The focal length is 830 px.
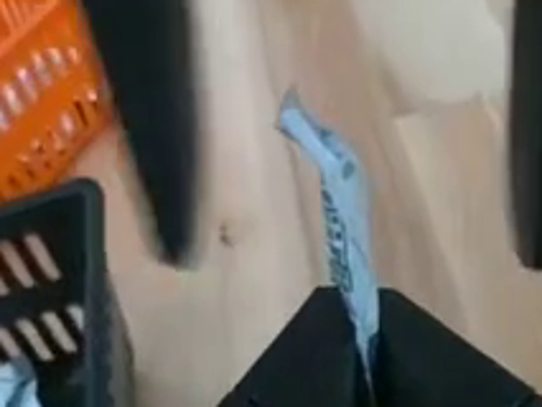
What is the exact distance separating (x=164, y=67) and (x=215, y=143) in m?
0.184

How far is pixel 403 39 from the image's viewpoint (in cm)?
29.0

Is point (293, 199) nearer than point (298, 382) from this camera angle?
No

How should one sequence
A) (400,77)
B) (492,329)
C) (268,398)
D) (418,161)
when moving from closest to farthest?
(268,398) < (492,329) < (418,161) < (400,77)

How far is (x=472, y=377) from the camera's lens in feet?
0.254

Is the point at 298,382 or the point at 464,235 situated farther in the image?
the point at 464,235

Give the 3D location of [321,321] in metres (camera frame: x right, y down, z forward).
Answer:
(0.006, 0.013, 0.094)

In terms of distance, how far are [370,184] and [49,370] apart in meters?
0.106

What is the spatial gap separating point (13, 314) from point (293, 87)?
0.126 meters

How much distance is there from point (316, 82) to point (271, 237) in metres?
0.069

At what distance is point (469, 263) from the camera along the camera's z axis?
218 millimetres

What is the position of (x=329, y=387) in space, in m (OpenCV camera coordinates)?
(0.005, 0.017, 0.076)

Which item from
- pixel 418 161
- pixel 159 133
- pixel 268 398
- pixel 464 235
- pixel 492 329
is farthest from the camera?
pixel 418 161

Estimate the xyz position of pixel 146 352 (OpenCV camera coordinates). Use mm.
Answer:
(-34, 41, 229)

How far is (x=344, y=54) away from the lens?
0.294m

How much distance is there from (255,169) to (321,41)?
6.5cm

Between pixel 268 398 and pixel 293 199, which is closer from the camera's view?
pixel 268 398

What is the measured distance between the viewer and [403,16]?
0.299 meters

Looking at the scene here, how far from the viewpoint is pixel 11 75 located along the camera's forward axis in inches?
9.90

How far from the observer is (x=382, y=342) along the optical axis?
0.294ft

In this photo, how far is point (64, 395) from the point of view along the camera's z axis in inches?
8.71

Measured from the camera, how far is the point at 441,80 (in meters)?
0.270
